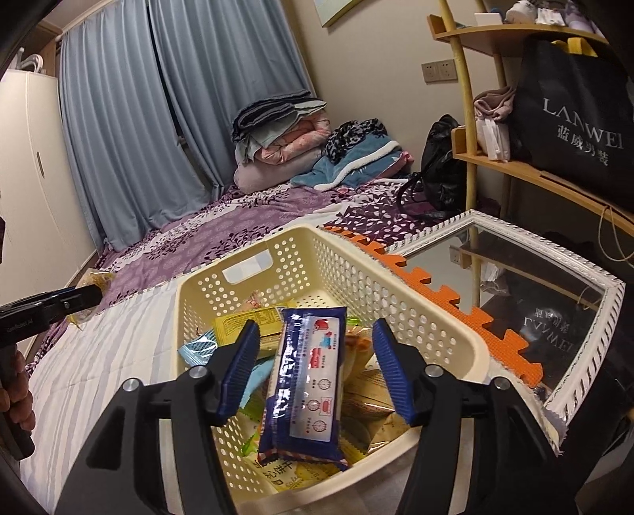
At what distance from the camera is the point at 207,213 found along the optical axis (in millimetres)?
1329

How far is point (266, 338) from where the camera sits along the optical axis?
179 millimetres

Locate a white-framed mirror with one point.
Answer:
[515, 285]

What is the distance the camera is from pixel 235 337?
0.183 meters

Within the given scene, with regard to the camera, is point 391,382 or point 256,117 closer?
point 391,382

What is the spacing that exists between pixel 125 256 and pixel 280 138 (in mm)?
1176

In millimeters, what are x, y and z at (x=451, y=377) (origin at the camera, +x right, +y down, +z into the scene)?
(46, 40, 67)

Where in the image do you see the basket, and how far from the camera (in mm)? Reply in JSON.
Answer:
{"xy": [436, 317], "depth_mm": 146}

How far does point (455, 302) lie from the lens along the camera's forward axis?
281 millimetres

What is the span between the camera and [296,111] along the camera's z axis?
1145 mm

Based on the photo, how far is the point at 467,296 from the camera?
29.2 centimetres

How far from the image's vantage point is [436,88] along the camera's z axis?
680 mm

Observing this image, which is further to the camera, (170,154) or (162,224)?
(162,224)

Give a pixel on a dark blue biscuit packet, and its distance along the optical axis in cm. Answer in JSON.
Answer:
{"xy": [307, 380], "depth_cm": 13.6}

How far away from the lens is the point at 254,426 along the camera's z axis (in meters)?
0.200

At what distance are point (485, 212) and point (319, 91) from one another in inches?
57.54

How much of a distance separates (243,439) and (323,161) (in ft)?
4.244

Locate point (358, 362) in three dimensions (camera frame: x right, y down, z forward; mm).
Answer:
(33, 80, 179)

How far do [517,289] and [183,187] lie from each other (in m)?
1.699

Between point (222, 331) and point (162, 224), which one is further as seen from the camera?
point (162, 224)
